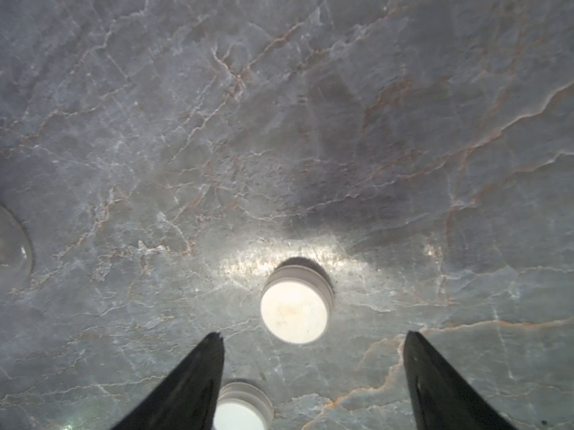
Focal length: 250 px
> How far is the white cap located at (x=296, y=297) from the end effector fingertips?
around 1.4 in
